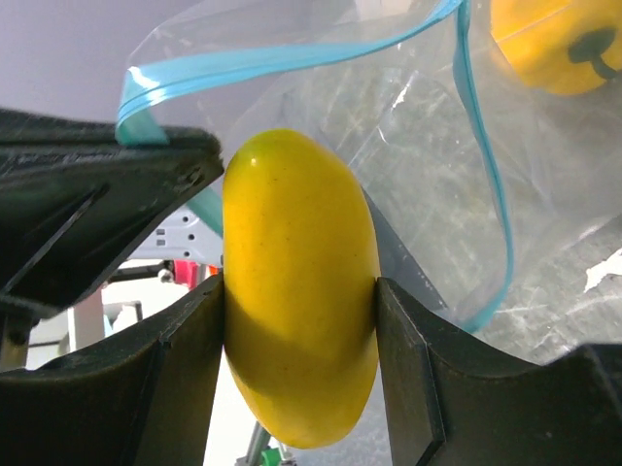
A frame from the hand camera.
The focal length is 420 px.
Taking 20 cm as the threshold, is pixel (592,278) beyond it from the camera? Format: JSON -> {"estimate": true}
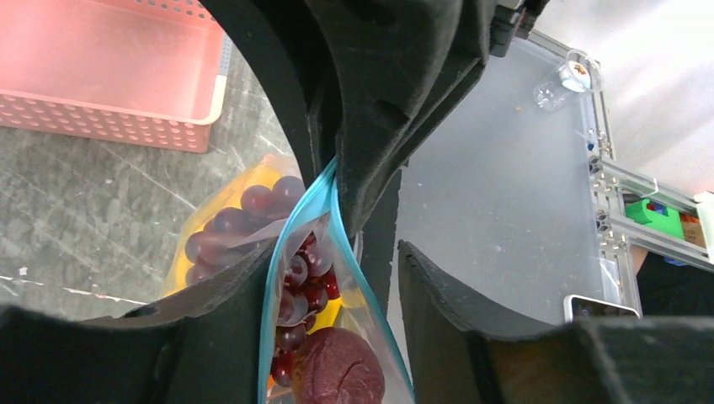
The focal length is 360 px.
Taking 60 cm as the threshold, is pixel (612,63) beyond it from the camera? Format: JSON -> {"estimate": true}
